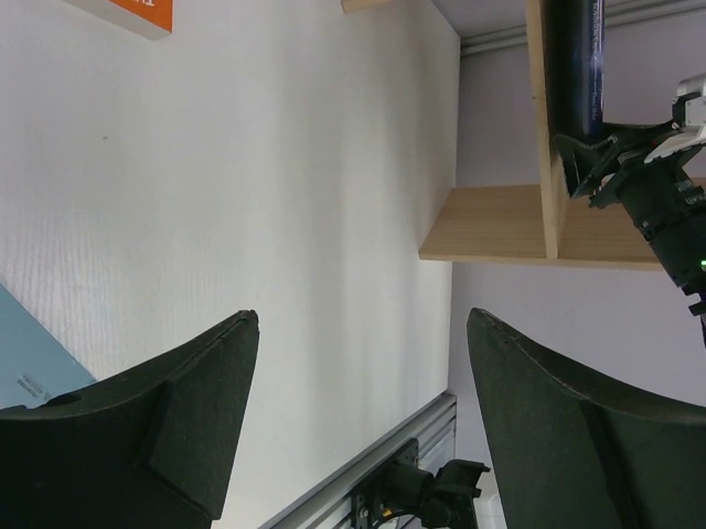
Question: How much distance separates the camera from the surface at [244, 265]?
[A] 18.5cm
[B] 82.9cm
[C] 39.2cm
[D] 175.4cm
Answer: C

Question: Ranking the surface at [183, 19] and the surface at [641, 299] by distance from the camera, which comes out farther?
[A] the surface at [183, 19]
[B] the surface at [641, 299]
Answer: B

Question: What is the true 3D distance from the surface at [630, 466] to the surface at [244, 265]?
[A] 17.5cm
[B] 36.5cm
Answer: B

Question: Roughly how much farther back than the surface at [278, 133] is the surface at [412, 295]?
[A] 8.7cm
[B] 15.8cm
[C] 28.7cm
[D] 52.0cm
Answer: C

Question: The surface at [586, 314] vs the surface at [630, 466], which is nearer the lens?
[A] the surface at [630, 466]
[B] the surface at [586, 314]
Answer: A

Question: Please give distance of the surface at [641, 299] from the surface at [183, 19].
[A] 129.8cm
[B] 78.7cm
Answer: B

